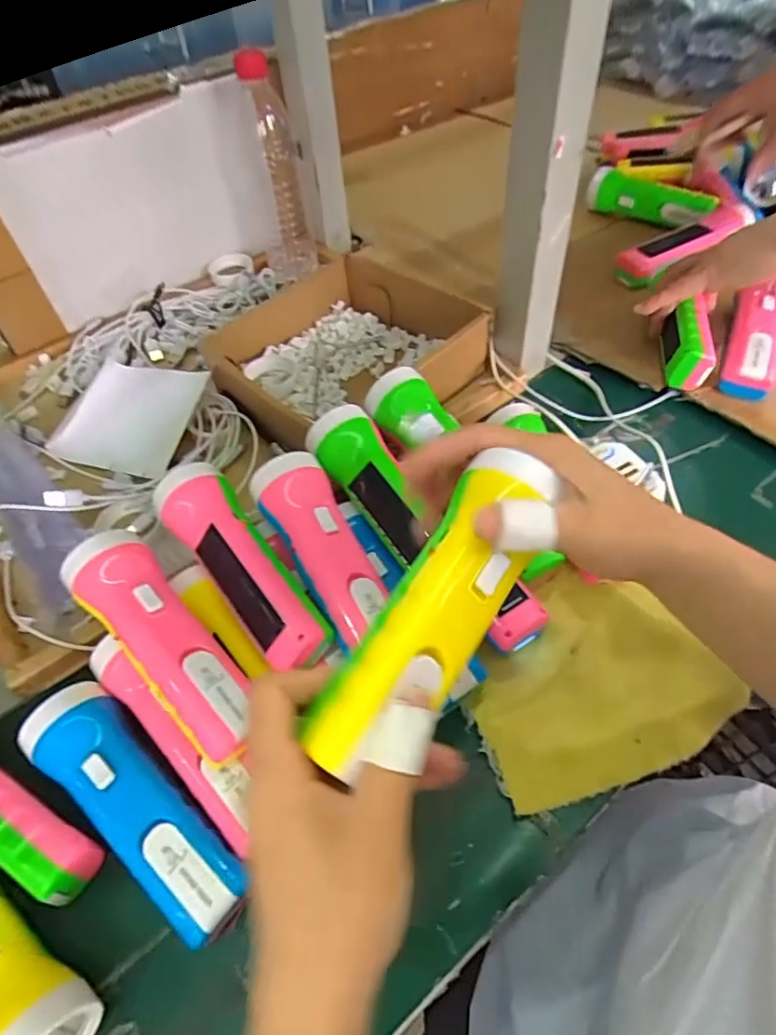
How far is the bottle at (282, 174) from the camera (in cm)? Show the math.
Edges: (254, 48), (298, 279)
Physical size ≈ 26.7 cm
Size in pixels = √((298 − 254)² + (279 − 48)²) = 235 px
Focal length ≈ 560 px
Distance = focal length × physical size / size in pixels = 560 × 26.7 / 235 = 63.6 cm
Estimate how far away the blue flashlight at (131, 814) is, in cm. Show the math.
Edges: (40, 701), (227, 919)
Physical size ≈ 16.8 cm
Size in pixels = √((227 − 40)² + (919 − 701)²) = 287 px
Distance = focal length × physical size / size in pixels = 560 × 16.8 / 287 = 32.8 cm
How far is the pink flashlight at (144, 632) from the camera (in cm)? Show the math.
Edges: (79, 542), (243, 741)
Physical size ≈ 15.8 cm
Size in pixels = √((243 − 79)² + (741 − 542)²) = 258 px
Distance = focal length × physical size / size in pixels = 560 × 15.8 / 258 = 34.3 cm
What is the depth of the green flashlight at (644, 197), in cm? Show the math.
Edges: (589, 181), (712, 212)
Physical size ≈ 16.9 cm
Size in pixels = √((712 − 589)² + (212 − 181)²) = 127 px
Distance = focal length × physical size / size in pixels = 560 × 16.9 / 127 = 74.5 cm
